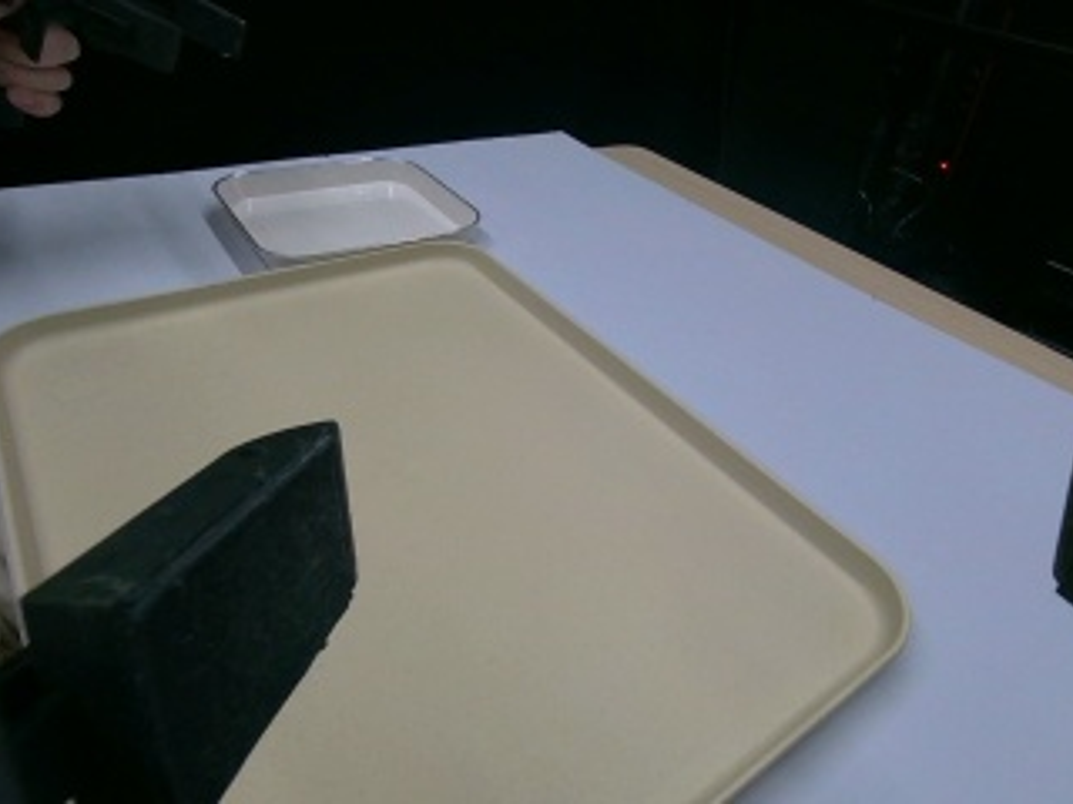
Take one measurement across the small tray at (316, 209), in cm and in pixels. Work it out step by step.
Real size ~ 14.9 cm
Opposite edges: (238, 222), (446, 187)
Size in the image = sqrt((446 - 238)**2 + (222 - 187)**2) = 211 px
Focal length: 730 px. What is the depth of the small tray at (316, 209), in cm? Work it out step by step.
Depth = focal length * real size / size in the image = 730 * 14.9 / 211 = 51.5 cm
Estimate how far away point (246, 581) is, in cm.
6.8
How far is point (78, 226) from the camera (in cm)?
47.5
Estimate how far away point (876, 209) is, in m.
1.87
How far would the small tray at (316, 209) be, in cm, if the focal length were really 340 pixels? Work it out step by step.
Depth = focal length * real size / size in the image = 340 * 14.9 / 211 = 24.0 cm
